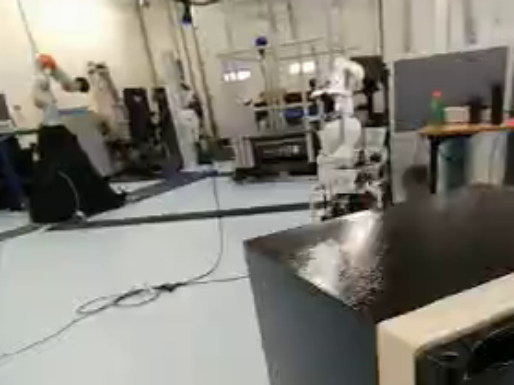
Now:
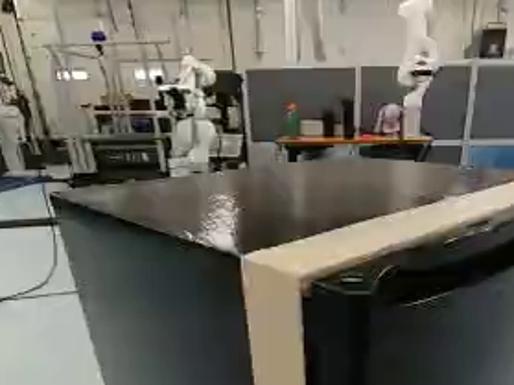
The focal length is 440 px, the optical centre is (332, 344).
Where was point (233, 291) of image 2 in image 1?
[370, 352]
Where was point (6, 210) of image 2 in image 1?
[184, 204]
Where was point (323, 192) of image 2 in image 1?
[447, 244]
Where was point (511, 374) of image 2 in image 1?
out of view
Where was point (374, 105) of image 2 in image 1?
out of view
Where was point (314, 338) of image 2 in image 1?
out of view
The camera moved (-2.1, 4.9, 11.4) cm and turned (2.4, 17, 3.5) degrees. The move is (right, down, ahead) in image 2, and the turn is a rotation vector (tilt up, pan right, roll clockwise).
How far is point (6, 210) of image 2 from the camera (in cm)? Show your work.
In image 1: (184, 204)
Lens distortion: small
With the camera's turn undone = (184, 204) rotated by (-2.4, -17, -3.5) degrees = (11, 218)
Parallax in y = 218 - 210 = 8 px, too small to triangulate
Estimated depth ≈ 457.1 cm
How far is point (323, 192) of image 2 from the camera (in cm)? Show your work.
In image 1: (447, 244)
Lens distortion: small
With the camera's turn undone = (447, 244) rotated by (-2.4, -17, -3.5) degrees = (308, 263)
Parallax in y = 263 - 192 = 71 px
Pixels from centre = 263 - 344 = -81 px
Depth = (focal length * move down - pixels from centre * move ahead) / parallax = (440 * 4.9 - (-81) * 11.4) / 71 = (2156 - (-923.4)) / 71 = 3079.4 / 71 = 43.4 cm
